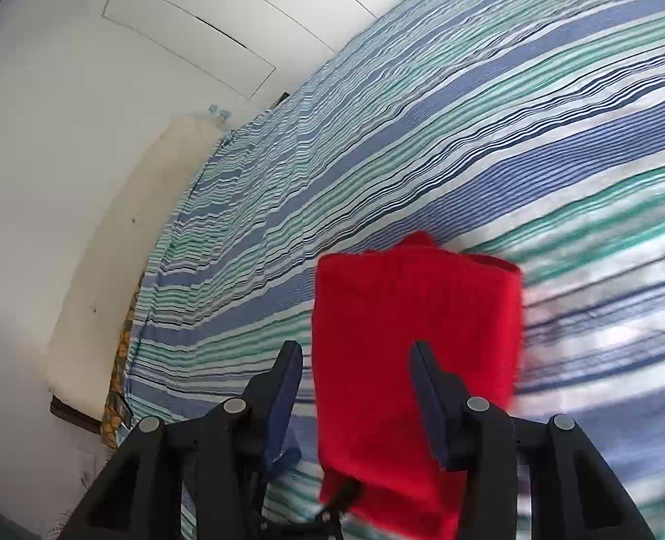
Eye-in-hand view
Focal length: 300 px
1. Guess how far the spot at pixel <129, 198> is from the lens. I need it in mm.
1077
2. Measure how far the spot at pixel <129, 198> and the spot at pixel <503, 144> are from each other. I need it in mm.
1377
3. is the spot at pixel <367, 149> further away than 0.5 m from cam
no
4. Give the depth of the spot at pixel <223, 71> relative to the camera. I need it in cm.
173.6
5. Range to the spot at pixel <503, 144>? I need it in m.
0.217
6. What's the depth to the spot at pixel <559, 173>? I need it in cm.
16.4
